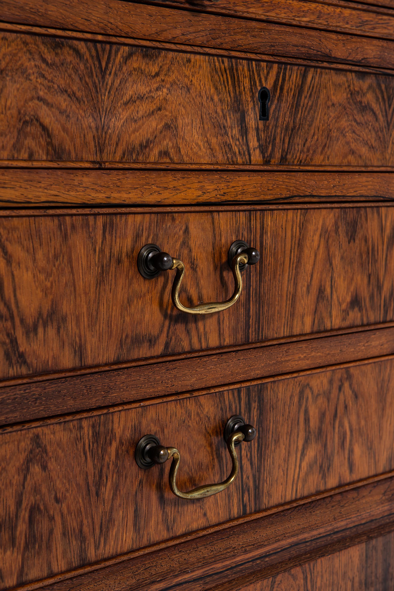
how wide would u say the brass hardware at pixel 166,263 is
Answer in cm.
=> 8.5 cm
